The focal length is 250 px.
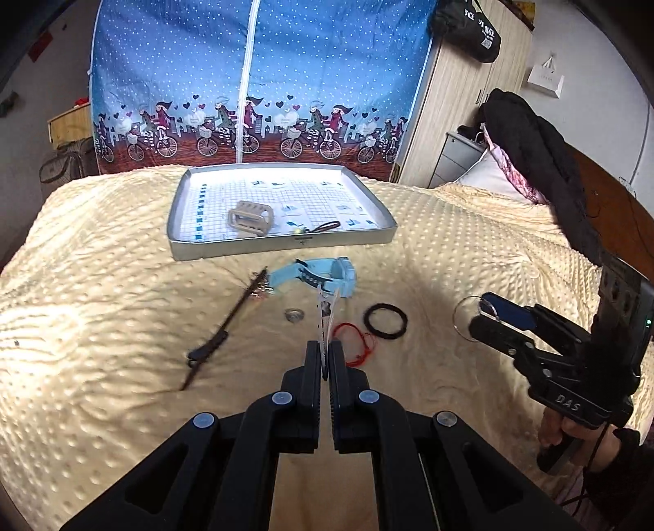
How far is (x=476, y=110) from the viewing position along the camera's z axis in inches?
37.45

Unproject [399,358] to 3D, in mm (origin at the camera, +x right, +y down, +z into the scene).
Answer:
(79, 77, 247)

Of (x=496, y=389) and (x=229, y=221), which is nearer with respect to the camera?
(x=496, y=389)

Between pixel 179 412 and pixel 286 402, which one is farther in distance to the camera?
pixel 179 412

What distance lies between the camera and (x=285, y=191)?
46.2 cm

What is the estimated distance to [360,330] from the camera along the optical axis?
27.0 cm

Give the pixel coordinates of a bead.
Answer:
(298, 230)

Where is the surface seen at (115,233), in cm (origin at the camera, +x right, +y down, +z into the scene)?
(-31.1, -7.8, 27.6)

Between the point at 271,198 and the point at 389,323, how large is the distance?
30.5 cm

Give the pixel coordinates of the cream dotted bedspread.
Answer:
[103, 327]

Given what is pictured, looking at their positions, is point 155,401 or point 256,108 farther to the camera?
point 256,108

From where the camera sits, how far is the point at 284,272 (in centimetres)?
30.4

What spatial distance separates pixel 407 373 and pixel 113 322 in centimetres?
30.8

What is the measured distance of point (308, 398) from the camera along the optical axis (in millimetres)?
80

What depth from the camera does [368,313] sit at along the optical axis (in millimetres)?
291

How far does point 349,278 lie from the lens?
0.305 metres

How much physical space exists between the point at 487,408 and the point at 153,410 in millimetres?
324

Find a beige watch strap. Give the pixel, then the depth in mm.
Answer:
[251,217], 314 mm

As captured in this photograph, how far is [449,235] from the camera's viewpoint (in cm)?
43.6

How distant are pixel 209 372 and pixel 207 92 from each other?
40.28 inches
